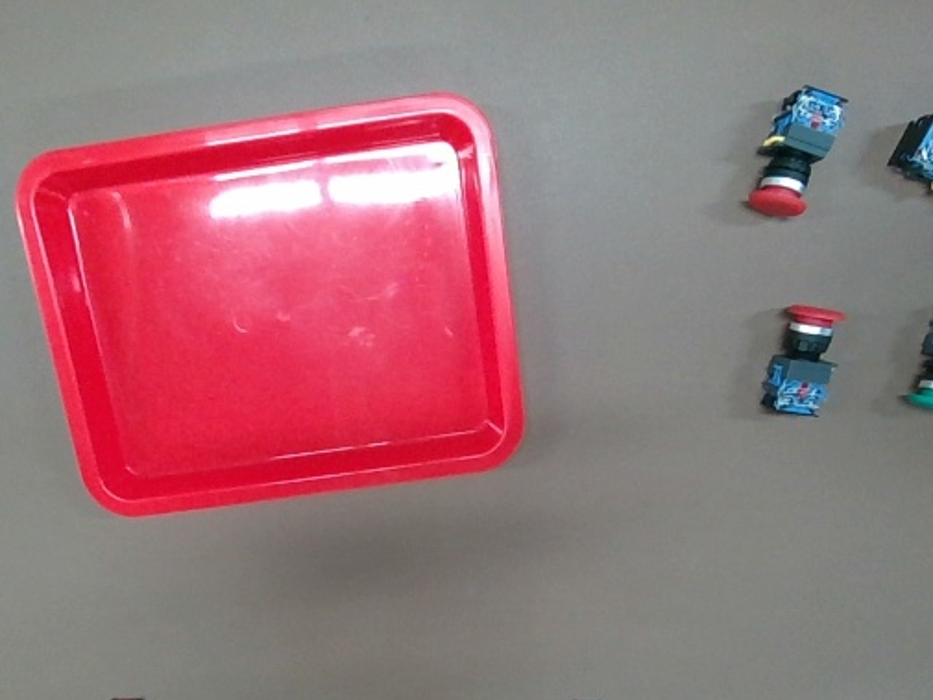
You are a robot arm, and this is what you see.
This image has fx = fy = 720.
will need to grip the red tray, how wide is it
A: 21.7 centimetres B: 32.3 centimetres
Answer:
B
depth from camera for the red tray
A: 28.2 centimetres B: 52.6 centimetres
Answer:
B
